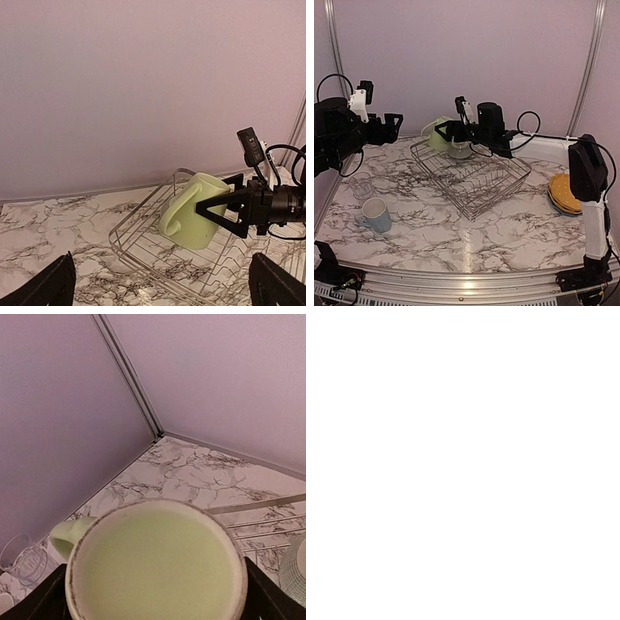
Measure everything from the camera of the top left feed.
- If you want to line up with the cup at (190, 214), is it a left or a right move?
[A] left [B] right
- B
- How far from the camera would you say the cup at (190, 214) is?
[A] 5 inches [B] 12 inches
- B
